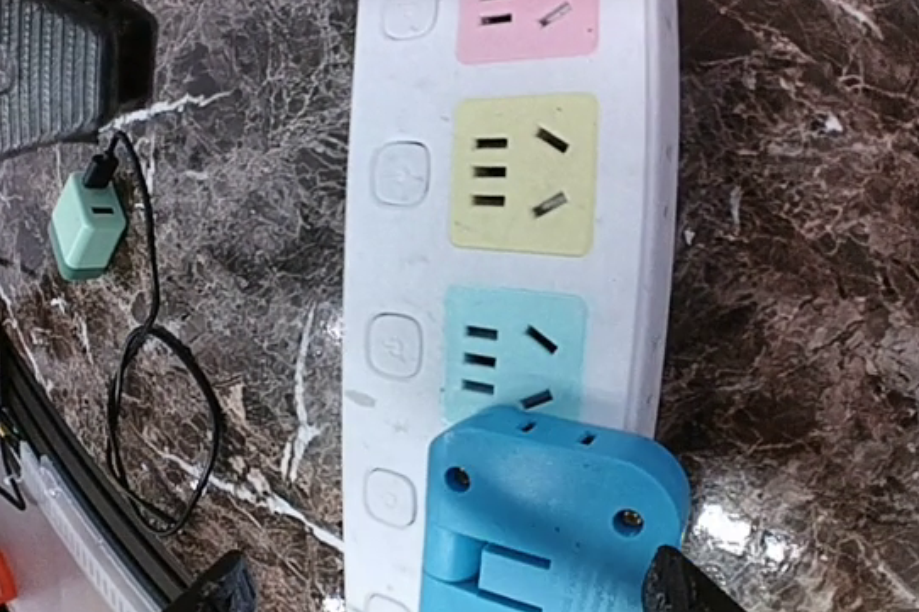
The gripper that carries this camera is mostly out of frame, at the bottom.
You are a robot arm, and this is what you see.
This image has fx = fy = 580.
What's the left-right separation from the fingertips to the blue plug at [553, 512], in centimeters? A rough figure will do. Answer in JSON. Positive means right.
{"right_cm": 2}
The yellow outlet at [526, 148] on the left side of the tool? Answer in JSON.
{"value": false}
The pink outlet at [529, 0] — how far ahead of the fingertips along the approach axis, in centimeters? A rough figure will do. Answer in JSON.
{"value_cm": 7}
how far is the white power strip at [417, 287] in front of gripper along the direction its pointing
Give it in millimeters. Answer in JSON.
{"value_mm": 61}
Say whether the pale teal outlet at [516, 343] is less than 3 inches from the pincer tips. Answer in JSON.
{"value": true}
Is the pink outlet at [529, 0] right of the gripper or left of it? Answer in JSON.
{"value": "right"}
